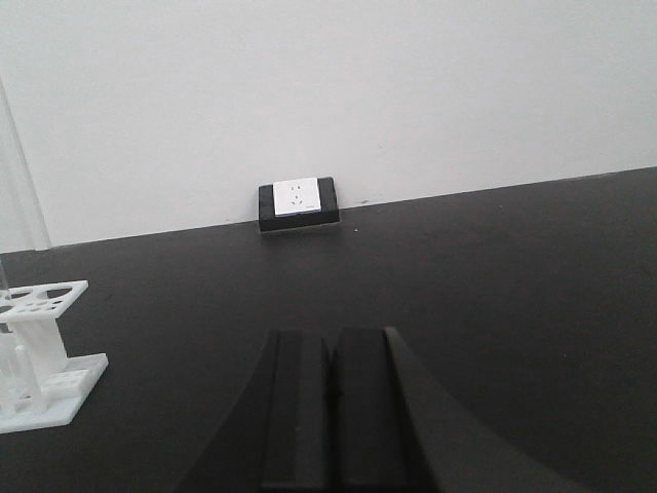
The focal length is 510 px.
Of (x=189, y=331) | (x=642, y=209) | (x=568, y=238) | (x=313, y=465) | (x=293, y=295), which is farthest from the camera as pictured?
(x=642, y=209)

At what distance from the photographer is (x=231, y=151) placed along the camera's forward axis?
37.86 inches

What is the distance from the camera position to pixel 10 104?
0.909 meters

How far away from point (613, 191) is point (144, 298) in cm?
78.8

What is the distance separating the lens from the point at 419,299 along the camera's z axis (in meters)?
0.582

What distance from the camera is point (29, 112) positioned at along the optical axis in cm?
91.6

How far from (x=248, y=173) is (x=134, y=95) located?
24.4cm

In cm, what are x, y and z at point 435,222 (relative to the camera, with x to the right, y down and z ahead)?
(18.0, -1.6, 84.0)

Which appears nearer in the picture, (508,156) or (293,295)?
(293,295)

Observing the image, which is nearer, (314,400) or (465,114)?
(314,400)

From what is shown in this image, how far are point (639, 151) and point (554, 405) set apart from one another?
0.823 m

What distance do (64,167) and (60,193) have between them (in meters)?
0.051

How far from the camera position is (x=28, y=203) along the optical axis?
0.964 m

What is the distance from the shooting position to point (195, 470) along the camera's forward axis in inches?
2.96

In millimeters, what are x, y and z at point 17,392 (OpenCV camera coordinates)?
(-276, 144, 456)

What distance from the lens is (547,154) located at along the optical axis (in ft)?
3.298

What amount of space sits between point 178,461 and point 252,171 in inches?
26.10

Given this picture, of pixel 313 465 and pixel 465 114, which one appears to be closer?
pixel 313 465

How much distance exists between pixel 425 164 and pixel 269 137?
30.8 centimetres

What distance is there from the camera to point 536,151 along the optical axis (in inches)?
39.42

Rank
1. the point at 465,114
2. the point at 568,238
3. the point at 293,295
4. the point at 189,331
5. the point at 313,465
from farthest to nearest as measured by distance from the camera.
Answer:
1. the point at 465,114
2. the point at 568,238
3. the point at 293,295
4. the point at 189,331
5. the point at 313,465

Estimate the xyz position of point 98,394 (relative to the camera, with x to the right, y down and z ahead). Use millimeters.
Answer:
(-212, 151, 473)

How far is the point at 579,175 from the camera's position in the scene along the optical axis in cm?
102.5
